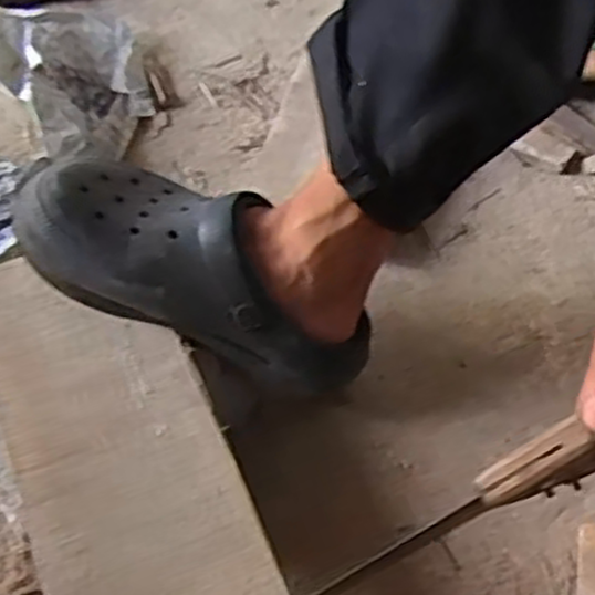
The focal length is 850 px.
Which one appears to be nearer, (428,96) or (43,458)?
(428,96)

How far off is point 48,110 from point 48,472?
0.37 metres

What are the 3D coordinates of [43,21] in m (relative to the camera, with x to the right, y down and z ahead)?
(-0.247, -0.270, 0.889)

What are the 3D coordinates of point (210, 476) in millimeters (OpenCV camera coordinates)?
(-59, 125, 594)

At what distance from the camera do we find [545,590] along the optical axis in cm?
61.3

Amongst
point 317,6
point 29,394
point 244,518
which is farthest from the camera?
point 317,6

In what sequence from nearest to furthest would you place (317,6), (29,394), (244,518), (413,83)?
(413,83) < (244,518) < (29,394) < (317,6)

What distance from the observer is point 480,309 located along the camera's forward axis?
738 millimetres

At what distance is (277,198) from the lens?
811mm

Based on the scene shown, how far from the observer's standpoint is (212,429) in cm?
60.9

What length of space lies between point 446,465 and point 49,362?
313 mm

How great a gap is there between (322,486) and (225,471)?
0.344ft

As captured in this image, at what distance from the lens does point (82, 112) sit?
84.6 centimetres

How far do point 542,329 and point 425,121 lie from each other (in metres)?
0.28

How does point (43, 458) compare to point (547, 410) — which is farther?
point (547, 410)

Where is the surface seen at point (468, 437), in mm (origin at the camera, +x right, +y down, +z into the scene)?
(140, 114, 679)

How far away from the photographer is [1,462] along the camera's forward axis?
629mm

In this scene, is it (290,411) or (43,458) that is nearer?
(43,458)

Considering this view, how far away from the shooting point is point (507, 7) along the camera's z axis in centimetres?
46.5

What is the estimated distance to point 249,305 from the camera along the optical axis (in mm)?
606

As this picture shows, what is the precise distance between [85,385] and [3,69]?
40.2cm

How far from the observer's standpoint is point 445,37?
0.49 metres

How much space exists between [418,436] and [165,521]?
0.22 m
